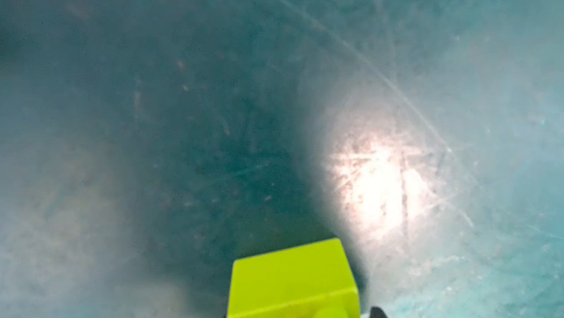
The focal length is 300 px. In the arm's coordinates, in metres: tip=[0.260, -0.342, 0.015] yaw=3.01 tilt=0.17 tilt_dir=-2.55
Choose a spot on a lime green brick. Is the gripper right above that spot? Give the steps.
Lime green brick: at (292, 298)
Going straight down, the gripper lands at: (305, 304)
Gap right in the image ≈ -0.006 m
Gap up in the image ≈ 0.019 m
Image right, in the arm's axes = (cos(yaw), sin(yaw)) = (cos(3.01), sin(3.01)) = (-0.991, 0.131)
Image up, in the arm's axes = (-sin(yaw), cos(yaw)) = (-0.131, -0.991)
Move = gap right * image right + gap up * image up = -0.006 * (-0.991, 0.131) + 0.019 * (-0.131, -0.991) = (0.003, -0.020) m
Goal = tip + move = (0.260, -0.342) + (0.003, -0.020) = (0.263, -0.362) m
Length of the move = sqrt(0.003^2 + (-0.020)^2) = 0.02022 m
Lined up (within 0.02 m)? 0.02022 >= 0.02, so no
